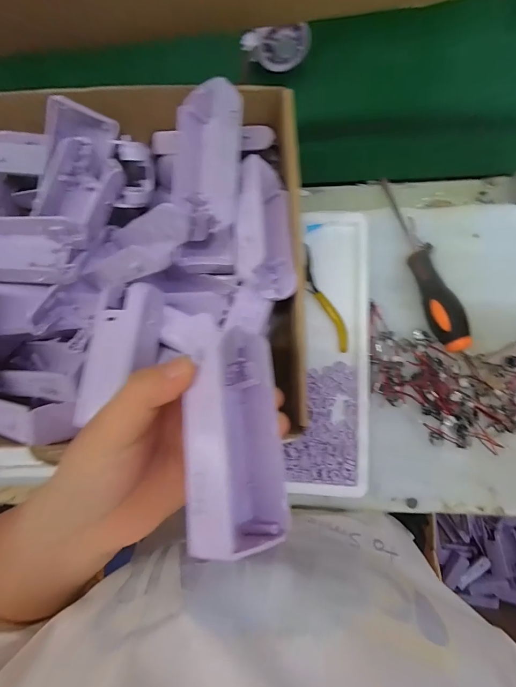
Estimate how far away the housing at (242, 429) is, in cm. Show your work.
Opposite edges: (232, 327), (238, 558)
Actual size: about 11.4 cm
Size in pixels = sqrt((238 - 232)^2 + (558 - 327)^2) = 231 px
Focal length: about 340 px
Distance from the camera = focal length * actual size / size in pixels = 340 * 11.4 / 231 = 16.8 cm
